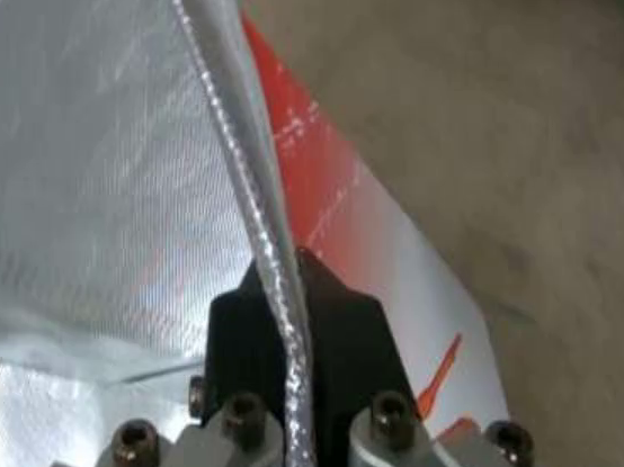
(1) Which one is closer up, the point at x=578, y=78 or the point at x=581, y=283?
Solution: The point at x=581, y=283.
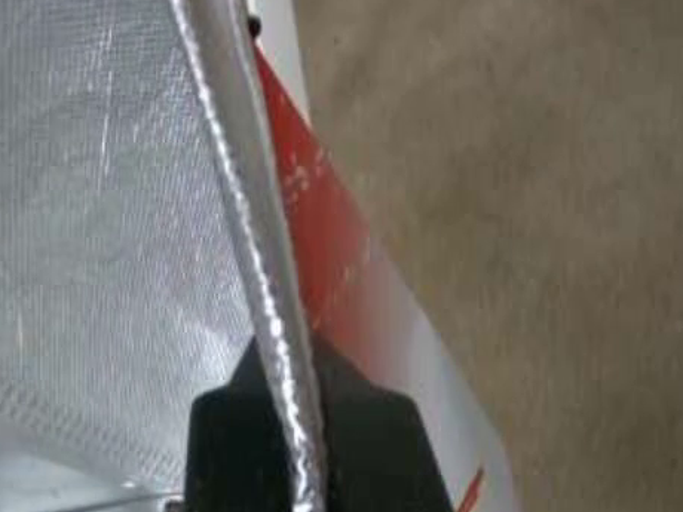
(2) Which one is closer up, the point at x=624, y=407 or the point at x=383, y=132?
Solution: The point at x=624, y=407.
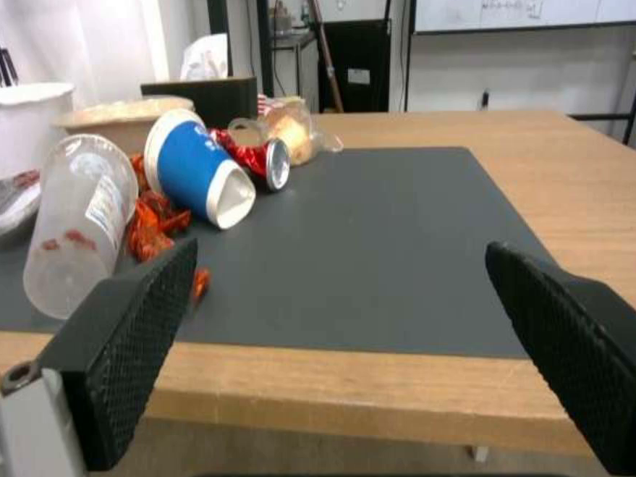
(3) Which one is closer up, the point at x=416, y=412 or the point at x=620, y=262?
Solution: The point at x=416, y=412.
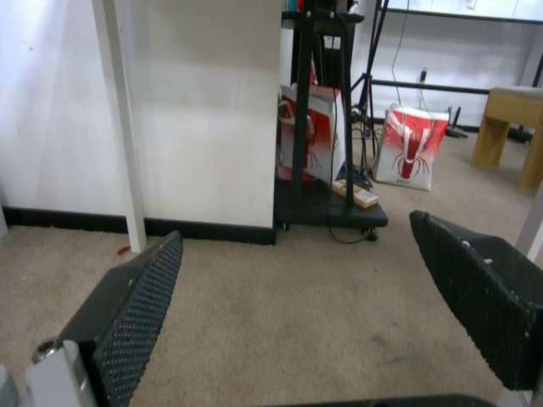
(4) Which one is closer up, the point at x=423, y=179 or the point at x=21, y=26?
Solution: The point at x=21, y=26.
